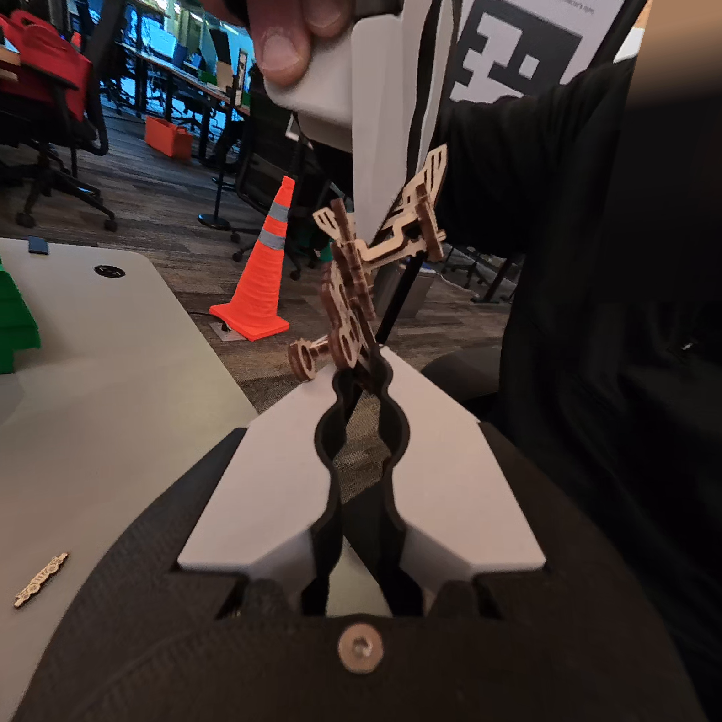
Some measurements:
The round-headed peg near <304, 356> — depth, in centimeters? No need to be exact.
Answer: Approximately 11 cm
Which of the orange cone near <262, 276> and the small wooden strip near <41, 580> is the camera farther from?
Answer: The orange cone
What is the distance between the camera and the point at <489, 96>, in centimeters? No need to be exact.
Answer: Approximately 57 cm
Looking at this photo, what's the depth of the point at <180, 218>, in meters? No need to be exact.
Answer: Approximately 2.85 m
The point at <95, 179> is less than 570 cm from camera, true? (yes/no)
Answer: Yes
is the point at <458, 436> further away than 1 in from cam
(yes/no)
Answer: Yes
